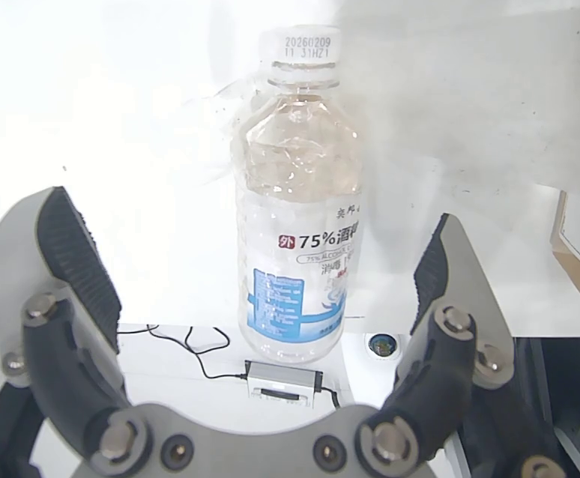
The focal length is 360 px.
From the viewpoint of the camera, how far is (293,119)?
0.155m

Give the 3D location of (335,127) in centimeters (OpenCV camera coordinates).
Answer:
(2.1, -5.0, 16.1)

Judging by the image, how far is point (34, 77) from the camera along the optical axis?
19.3cm

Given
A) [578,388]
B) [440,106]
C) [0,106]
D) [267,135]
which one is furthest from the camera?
[578,388]

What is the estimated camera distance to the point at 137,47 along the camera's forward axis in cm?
17.6

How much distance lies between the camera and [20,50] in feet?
0.601

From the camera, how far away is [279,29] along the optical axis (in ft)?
0.532

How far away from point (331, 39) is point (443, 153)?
0.094m

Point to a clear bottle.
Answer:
[297, 206]

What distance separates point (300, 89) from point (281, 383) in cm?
124.0

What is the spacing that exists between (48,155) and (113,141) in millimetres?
57

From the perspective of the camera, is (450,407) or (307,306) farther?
(307,306)

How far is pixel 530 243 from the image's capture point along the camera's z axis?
0.730ft

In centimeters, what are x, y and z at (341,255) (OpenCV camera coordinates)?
(2.5, 0.8, 18.1)

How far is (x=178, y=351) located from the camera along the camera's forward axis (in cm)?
137.9

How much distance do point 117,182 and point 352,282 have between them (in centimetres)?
17.7

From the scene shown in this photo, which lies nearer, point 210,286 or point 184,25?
point 184,25

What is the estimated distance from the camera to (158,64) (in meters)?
0.181
